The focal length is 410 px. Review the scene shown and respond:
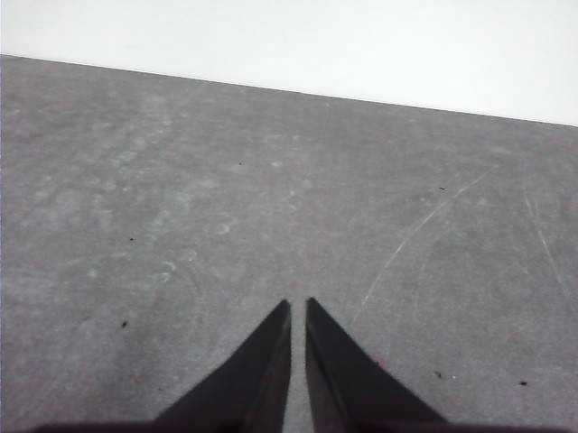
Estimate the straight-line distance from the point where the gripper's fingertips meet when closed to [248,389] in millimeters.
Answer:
49

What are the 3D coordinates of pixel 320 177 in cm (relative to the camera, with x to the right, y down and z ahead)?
(2.7, -4.3, 45.3)

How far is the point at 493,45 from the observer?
64.1 centimetres

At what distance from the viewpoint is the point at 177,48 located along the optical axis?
664 millimetres

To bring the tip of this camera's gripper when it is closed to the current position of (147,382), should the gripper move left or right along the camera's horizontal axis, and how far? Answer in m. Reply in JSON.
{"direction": "left", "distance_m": 0.083}

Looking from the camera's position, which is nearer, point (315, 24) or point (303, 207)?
point (303, 207)

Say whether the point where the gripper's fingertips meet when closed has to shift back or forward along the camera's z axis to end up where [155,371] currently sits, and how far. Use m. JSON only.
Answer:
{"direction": "forward", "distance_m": 0.109}

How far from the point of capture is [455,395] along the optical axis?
24.1 cm

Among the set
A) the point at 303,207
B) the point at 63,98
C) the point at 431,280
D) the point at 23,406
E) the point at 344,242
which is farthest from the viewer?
the point at 63,98

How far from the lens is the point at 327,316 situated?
108mm

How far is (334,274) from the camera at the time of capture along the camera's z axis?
319mm

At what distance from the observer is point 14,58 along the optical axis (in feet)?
2.226

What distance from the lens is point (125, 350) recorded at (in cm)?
24.1

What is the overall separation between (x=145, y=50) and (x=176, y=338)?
56.8 cm

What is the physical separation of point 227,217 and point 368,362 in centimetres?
29.4

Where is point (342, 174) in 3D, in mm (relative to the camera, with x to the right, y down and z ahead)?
(53, -47, 463)

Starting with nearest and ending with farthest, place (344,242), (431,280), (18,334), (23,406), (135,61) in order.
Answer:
(23,406)
(18,334)
(431,280)
(344,242)
(135,61)

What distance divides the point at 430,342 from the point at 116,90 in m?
0.556

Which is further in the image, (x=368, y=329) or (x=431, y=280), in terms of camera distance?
(x=431, y=280)

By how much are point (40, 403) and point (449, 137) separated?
0.568 metres

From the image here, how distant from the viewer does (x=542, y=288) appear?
1.094 ft

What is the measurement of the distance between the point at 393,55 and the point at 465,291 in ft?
1.518

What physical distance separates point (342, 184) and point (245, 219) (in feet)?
0.425

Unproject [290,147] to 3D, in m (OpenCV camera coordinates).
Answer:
(-0.007, -0.085, 0.510)

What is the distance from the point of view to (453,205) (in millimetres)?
432

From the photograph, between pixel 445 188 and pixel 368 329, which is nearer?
pixel 368 329

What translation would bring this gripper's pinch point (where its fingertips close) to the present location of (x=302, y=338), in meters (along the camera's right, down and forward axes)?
(0.003, 0.050, 0.140)
